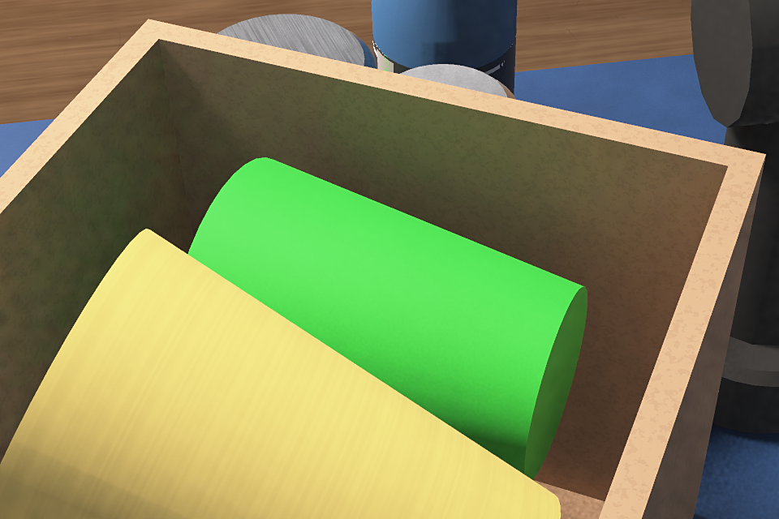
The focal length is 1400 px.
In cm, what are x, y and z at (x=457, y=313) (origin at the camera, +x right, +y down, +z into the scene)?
(1.8, 1.4, 37.1)

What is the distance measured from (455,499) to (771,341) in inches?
10.18

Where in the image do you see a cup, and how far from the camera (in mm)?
(406, 303), 373 mm

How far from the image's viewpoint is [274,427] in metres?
0.289

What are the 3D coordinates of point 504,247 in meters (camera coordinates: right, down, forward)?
(0.037, -0.004, 0.447)

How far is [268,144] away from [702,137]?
0.934ft

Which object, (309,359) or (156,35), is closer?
(309,359)

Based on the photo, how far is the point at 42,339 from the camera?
1.391 feet

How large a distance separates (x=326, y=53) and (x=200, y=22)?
0.508m

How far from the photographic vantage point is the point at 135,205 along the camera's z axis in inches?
18.05

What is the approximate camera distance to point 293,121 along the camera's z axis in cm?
44.6

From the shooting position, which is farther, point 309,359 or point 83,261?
point 83,261

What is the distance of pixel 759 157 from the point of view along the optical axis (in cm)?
39.3

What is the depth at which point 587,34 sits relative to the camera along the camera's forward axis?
42.40 inches

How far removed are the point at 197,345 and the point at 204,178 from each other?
0.648 feet

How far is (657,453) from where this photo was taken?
31.9 cm

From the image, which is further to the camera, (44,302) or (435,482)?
(44,302)

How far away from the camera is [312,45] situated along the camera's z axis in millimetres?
544
